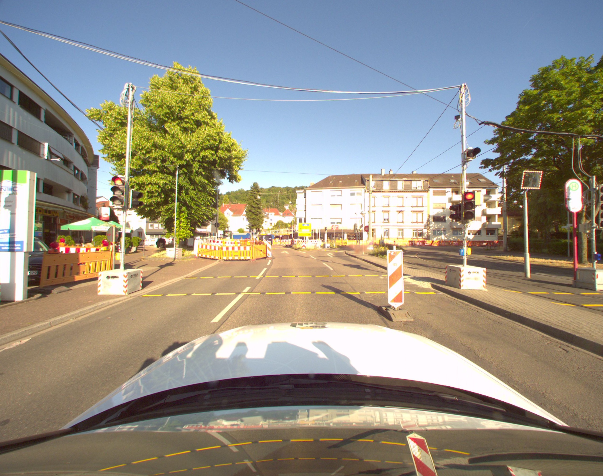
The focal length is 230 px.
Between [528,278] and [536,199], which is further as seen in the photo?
[536,199]

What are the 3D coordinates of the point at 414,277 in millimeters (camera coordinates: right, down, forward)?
(3931, 1456, 8160)

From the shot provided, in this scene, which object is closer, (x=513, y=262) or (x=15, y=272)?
(x=15, y=272)

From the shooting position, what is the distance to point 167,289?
22.7 ft

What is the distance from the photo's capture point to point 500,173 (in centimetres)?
1598

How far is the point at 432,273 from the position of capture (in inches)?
360

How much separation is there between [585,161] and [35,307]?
22.7m

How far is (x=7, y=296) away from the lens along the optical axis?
17.1ft

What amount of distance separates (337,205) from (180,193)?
36.0 m

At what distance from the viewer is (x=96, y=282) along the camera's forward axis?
25.3 feet

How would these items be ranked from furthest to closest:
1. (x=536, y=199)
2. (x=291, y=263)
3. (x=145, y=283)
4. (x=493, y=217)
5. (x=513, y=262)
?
(x=493, y=217) > (x=536, y=199) > (x=513, y=262) > (x=291, y=263) > (x=145, y=283)

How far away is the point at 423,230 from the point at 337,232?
17609 mm

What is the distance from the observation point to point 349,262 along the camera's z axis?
13.8 meters

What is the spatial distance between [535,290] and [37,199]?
45.6 ft

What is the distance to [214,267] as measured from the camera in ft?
40.0

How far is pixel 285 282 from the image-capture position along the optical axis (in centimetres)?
773

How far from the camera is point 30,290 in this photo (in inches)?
214

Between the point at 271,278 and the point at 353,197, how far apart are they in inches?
1665

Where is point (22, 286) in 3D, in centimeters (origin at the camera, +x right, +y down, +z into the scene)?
(-672, 118, 536)

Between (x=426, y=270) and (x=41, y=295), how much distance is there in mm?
12689

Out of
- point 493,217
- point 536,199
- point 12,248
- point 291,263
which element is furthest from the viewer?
point 493,217

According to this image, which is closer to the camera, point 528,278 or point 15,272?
point 15,272

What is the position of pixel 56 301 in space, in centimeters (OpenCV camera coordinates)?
(-591, 151, 535)
